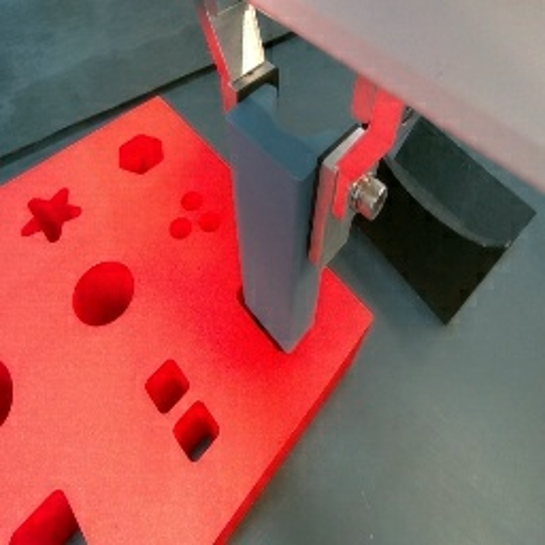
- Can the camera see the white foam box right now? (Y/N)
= N
- Camera-to-red board @ (x=128, y=320) range? Use centimeters.
= 19.3
- Could you check if pixel (x=488, y=211) is closer to the camera than 60 cm? (Y/N)
= Y
- Pixel (x=173, y=307) nearer to the lens than pixel (x=143, y=52)? (Y/N)
= Y
